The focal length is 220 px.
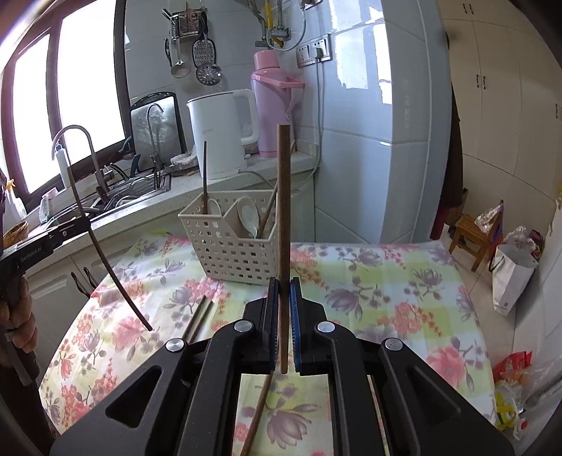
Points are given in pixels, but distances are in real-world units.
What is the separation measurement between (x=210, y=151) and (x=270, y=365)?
23.74 inches

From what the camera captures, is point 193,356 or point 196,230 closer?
point 193,356

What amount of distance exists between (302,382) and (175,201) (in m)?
0.53

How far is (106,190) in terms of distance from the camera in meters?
0.76

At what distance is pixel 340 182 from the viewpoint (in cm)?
64.4

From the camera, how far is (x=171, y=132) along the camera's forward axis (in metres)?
0.85

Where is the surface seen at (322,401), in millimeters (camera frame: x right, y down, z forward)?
(50, 210, 204)

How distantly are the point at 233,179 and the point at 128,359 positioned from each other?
52.4 cm

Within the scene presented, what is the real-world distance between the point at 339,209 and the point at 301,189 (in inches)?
6.15

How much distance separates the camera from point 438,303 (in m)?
0.29

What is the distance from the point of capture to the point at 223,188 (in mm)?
601

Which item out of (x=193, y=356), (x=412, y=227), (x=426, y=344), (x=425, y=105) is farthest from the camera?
(x=412, y=227)

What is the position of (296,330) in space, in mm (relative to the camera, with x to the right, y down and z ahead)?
(6, 38, 78)

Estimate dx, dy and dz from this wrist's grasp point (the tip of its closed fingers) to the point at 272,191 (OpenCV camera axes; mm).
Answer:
(-18, -102, 220)

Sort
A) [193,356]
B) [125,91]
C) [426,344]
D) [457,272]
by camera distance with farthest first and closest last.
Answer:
[125,91] > [457,272] > [426,344] > [193,356]

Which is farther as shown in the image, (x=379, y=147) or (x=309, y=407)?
(x=379, y=147)

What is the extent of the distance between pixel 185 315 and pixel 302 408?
9.69 inches

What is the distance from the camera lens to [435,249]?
400mm

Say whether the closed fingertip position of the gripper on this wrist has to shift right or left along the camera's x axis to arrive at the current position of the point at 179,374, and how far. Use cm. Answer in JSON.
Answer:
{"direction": "left", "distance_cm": 3.4}

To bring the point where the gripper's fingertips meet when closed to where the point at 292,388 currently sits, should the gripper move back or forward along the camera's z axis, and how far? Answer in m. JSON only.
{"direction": "forward", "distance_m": 0.095}

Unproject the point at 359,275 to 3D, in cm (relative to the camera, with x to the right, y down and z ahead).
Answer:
(14.3, 8.0, 37.6)

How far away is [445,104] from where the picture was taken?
1.272ft

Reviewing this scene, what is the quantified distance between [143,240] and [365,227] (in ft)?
2.15

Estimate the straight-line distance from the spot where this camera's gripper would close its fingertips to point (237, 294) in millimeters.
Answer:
263

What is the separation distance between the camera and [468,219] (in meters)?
1.29

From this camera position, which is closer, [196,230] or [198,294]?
[196,230]

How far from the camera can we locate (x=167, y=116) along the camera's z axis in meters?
0.82
